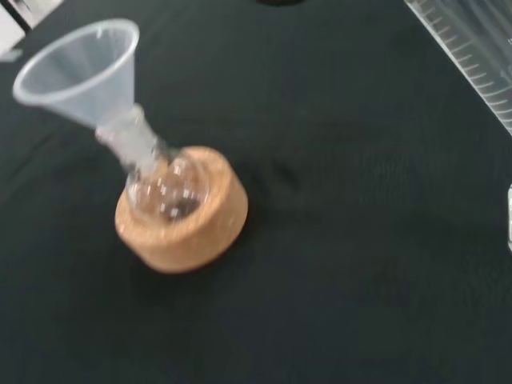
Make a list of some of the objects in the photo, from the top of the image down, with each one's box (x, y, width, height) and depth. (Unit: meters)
- clear plastic funnel: [13, 19, 126, 110]; 0.244 m
- cork ring stand: [115, 147, 133, 126]; 0.282 m

